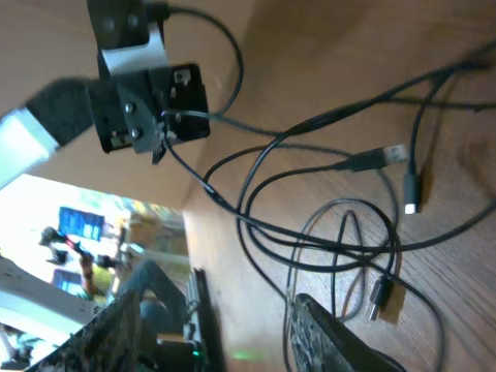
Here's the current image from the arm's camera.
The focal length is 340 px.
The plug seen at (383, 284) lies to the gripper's right.
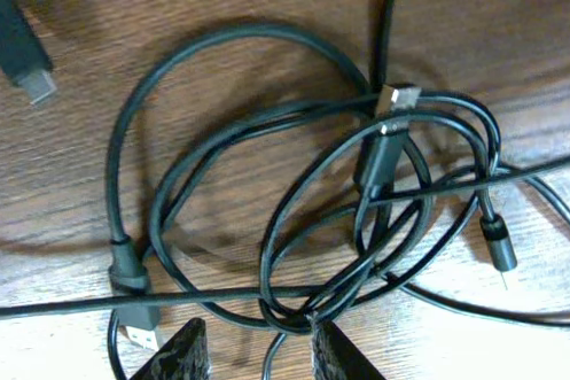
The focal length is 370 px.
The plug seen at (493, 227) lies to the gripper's right.
